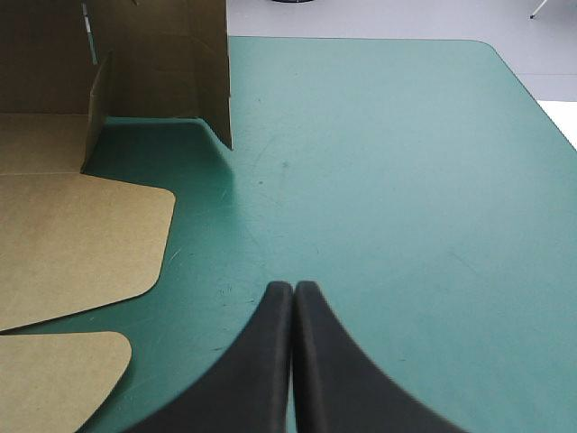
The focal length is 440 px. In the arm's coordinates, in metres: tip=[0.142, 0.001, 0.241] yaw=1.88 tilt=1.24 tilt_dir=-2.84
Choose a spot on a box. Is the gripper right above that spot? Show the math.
Box: at (72, 234)
Spot straight below the gripper: below the picture
Gap right in the picture ≈ -0.175 m
Gap up in the picture ≈ 0.186 m
Picture right, in the arm's axes = (cos(yaw), sin(yaw)) = (cos(1.88), sin(1.88)) = (-0.304, 0.953)
Picture up, in the arm's axes = (-sin(yaw), cos(yaw)) = (-0.953, -0.304)
Move = gap right × picture right + gap up × picture up = -0.175 × (-0.304, 0.953) + 0.186 × (-0.953, -0.304) = (-0.124, -0.223) m
Target = tip + move = (0.142, 0.001) + (-0.124, -0.223) = (0.018, -0.222) m
Length of the move = √((-0.124)² + (-0.223)²) = 0.255 m
Lined up (within 0.02 m)? 0.255 ≥ 0.02, so no
